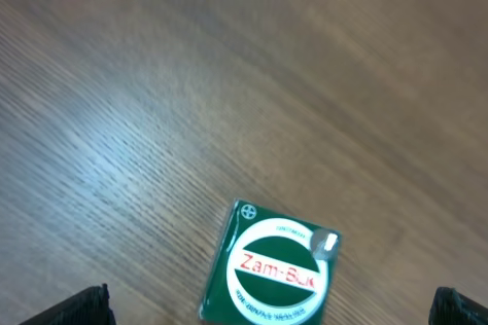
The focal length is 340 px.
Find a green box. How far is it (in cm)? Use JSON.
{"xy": [277, 252], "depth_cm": 17.1}
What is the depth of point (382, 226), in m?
0.222
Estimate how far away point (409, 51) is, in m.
0.261
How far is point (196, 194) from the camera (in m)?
0.195
